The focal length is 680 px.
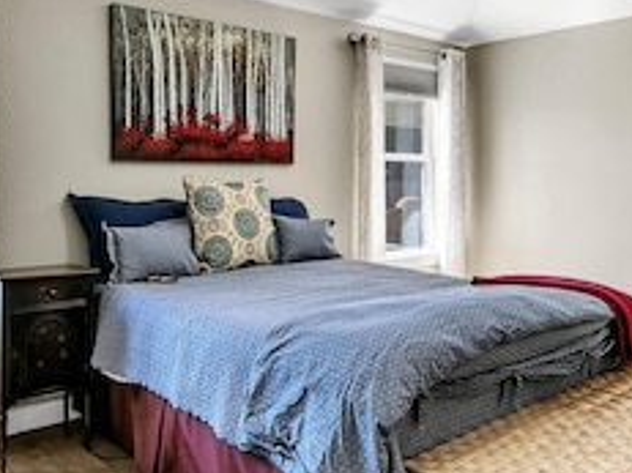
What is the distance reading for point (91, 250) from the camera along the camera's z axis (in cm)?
328

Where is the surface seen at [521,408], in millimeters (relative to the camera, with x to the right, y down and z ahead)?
(646, 536, 2149)

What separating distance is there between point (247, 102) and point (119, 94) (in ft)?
2.62

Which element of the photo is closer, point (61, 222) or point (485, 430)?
point (485, 430)

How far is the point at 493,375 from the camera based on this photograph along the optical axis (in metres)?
2.05

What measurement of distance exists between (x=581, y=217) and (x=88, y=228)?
329 centimetres

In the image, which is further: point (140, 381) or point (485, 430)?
point (140, 381)

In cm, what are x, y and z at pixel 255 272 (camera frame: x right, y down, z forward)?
(-28, 16, 326)

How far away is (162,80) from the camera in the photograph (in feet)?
11.7

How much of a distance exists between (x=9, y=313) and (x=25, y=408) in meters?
0.67

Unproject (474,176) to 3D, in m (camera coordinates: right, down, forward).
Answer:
(1.26, -0.49, 5.34)

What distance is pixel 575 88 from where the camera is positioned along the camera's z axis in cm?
467

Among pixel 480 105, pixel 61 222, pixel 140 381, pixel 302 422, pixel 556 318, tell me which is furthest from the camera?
pixel 480 105

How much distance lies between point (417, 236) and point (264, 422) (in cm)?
342

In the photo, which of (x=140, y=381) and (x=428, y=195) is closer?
(x=140, y=381)

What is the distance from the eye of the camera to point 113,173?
137 inches

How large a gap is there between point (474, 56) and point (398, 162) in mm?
1102

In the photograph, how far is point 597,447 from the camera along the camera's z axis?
6.04 ft

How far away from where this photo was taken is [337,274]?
316 cm

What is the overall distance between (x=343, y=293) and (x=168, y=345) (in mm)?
682

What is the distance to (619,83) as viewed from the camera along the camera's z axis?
444cm

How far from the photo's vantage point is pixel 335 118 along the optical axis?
4446 mm

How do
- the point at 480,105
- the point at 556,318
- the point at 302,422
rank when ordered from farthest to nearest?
the point at 480,105
the point at 556,318
the point at 302,422
